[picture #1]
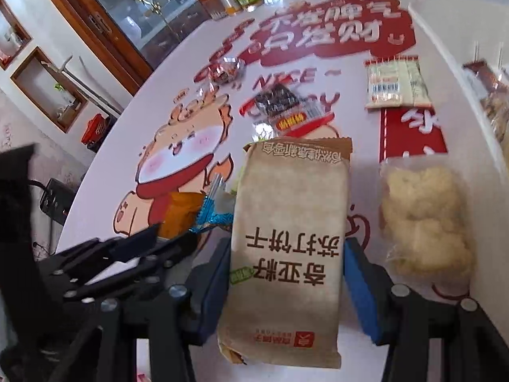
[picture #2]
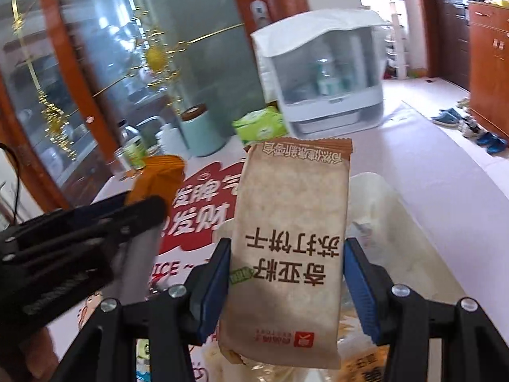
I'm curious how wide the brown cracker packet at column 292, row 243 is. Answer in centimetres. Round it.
5cm
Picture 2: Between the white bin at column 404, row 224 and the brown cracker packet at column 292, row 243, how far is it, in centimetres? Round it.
22cm
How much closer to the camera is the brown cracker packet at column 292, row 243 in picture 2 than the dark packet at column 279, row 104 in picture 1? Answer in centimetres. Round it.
15cm
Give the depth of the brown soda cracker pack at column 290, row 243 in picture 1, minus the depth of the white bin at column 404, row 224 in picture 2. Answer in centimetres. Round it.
-17cm
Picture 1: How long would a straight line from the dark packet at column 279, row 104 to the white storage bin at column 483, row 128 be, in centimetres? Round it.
21cm
